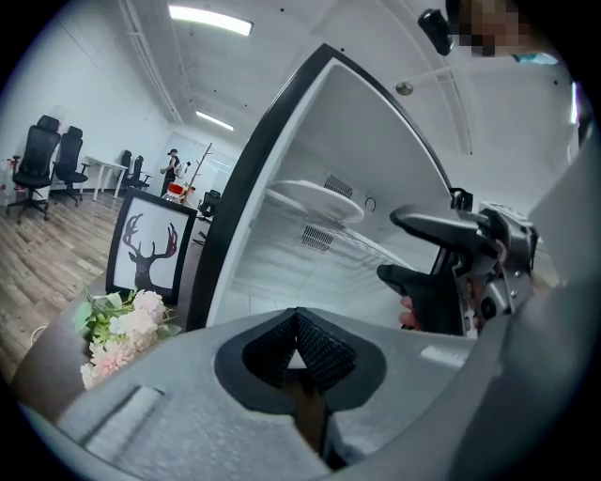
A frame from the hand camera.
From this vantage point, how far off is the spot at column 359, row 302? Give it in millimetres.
384 millimetres

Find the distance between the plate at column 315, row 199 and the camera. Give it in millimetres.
146 millimetres

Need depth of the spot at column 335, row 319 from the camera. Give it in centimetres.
8.7 centimetres

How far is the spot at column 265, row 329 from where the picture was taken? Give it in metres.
0.073 metres

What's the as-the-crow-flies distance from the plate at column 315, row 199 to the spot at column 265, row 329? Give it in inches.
4.9 inches

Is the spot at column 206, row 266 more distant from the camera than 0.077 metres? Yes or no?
yes

